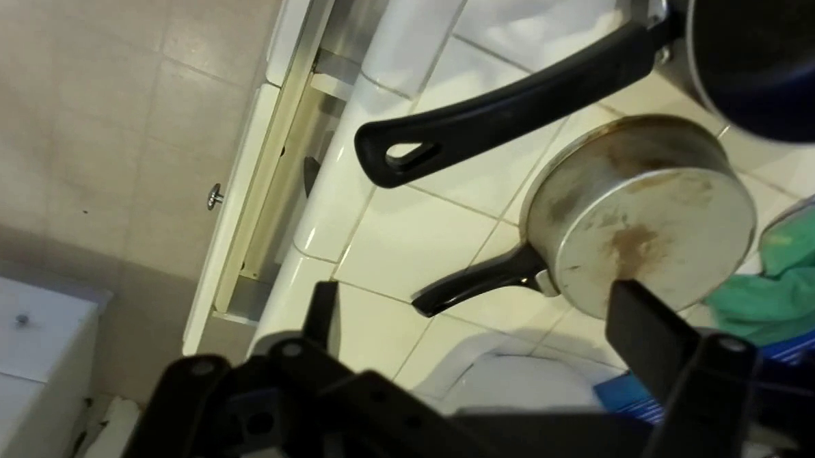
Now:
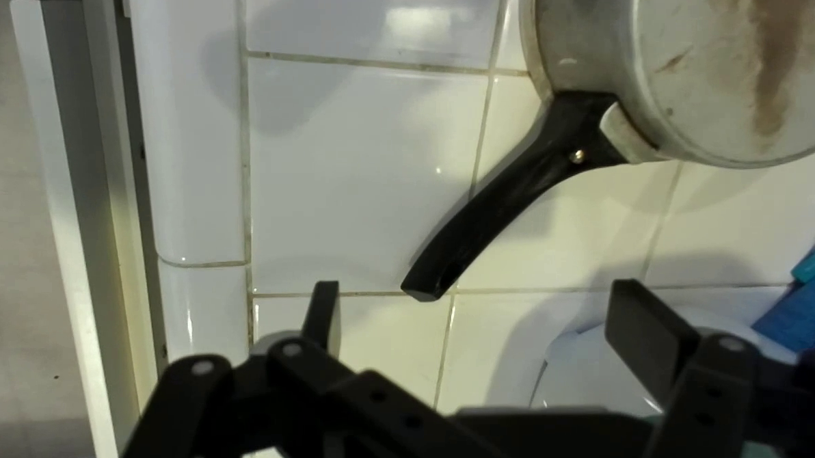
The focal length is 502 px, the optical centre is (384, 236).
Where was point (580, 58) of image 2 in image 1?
[540, 239]
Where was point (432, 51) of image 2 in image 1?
[473, 202]
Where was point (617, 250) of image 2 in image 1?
[534, 322]
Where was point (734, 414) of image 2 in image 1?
on the gripper
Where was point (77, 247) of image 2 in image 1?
[239, 210]
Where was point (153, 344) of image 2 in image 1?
[243, 265]
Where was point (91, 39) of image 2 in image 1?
[288, 98]
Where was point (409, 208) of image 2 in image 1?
[431, 266]
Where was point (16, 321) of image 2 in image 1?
[68, 155]
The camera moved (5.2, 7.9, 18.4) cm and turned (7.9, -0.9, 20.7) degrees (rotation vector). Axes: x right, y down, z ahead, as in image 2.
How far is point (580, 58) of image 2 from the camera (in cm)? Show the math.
Match in image 1: (540, 239)
Lens distortion: small
Corrected for the turn = (540, 239) rotated by (-7.9, 0.9, -20.7) degrees = (552, 250)
Disparity in y = 250 - 58 = 192 px
Pixels from centre = 250 - 236 = 14 px
Depth = (focal length × move down - pixels from centre × move ahead) / disparity = (502 × 7.9 - 14 × 18.4) / 192 = (3965.8 - 257.6) / 192 = 3708.2 / 192 = 19.3 cm
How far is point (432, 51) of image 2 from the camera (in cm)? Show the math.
Match in image 1: (473, 202)
Lens distortion: small
Corrected for the turn = (473, 202) rotated by (-7.9, 0.9, -20.7) degrees = (475, 239)
Disparity in y = 239 - 51 = 188 px
Pixels from centre = 239 - 236 = 3 px
Depth = (focal length × move down - pixels from centre × move ahead) / disparity = (502 × 7.9 - 3 × 18.4) / 188 = (3965.8 - 55.2) / 188 = 3910.6 / 188 = 20.8 cm
